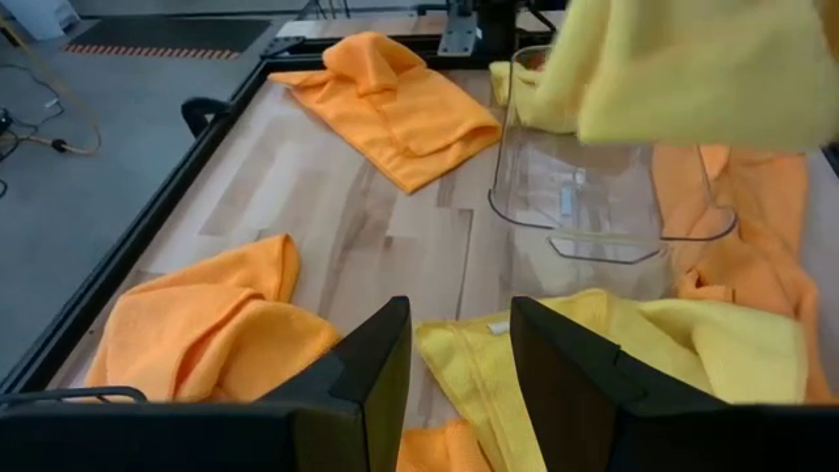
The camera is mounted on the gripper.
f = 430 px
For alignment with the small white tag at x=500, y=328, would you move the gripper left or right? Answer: Right.
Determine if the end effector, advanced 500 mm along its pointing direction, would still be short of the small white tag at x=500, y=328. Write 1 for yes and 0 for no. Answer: 0
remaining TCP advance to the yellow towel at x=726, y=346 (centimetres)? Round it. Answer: 14 cm.
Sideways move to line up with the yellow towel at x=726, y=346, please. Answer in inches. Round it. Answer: 8 in to the right.
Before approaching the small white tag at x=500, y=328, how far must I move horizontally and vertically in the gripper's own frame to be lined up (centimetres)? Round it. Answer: 5 cm to the right, 13 cm down.
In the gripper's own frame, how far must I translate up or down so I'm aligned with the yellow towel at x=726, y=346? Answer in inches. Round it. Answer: 4 in down.
